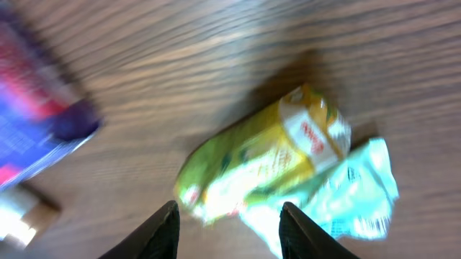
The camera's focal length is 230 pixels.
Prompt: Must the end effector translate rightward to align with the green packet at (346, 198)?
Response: yes

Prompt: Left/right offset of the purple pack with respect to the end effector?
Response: left: 13.5 cm

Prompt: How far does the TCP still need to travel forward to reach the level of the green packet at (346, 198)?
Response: 6.6 cm

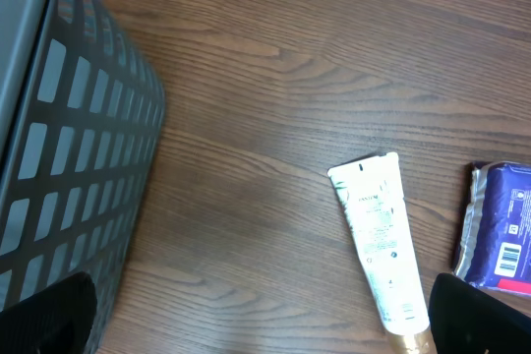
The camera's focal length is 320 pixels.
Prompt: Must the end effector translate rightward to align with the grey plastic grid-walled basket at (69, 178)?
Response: no

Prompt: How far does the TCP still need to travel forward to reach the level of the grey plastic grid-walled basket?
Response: 9.0 cm

